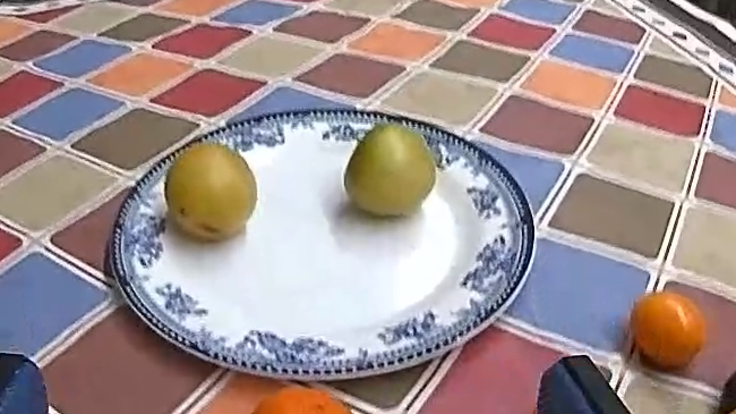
[INFO] the plate seen at x=322, y=287 depth (cm): 33.2
[INFO] required jaw opening for the yellow fruit seen at x=208, y=185 (cm): 4.7
[INFO] measured depth of the yellow fruit seen at x=208, y=185 (cm): 34.5
